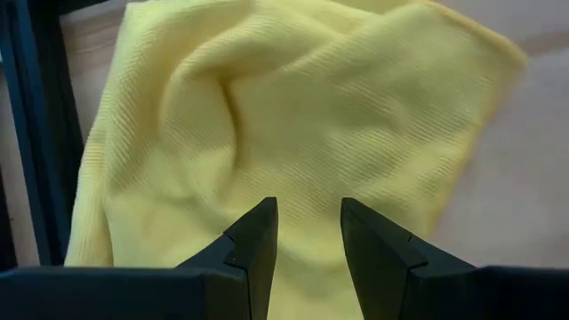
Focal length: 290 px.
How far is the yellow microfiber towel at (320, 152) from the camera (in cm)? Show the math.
True size: about 17.1 cm
Endpoints: (103, 95), (451, 187)
Apparent size = sqrt((451 - 103)^2 + (187 - 95)^2) = 360 px
Depth = focal length * true size / apparent size = 290 * 17.1 / 360 = 13.8 cm
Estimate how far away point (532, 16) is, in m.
0.148
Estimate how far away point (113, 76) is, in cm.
12.9
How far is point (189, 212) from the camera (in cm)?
14.2
